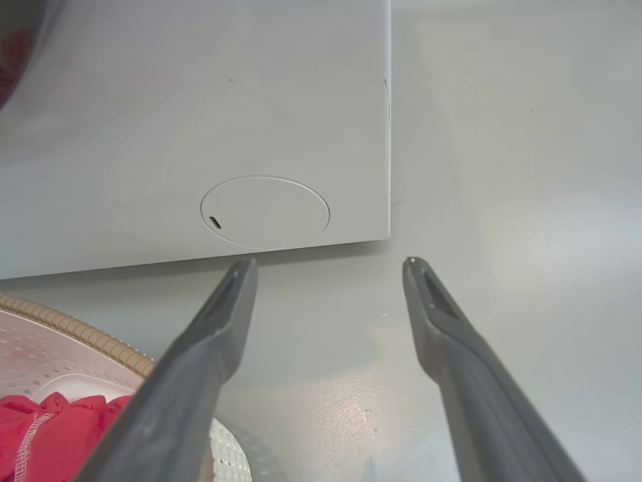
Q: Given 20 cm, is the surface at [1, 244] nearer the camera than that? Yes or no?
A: no
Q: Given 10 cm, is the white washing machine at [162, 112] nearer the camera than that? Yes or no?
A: no
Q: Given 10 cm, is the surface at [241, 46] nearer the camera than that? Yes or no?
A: no
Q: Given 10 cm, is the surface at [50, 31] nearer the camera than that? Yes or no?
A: no
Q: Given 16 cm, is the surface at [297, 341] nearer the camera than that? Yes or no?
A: no
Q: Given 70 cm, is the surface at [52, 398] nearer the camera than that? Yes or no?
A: yes
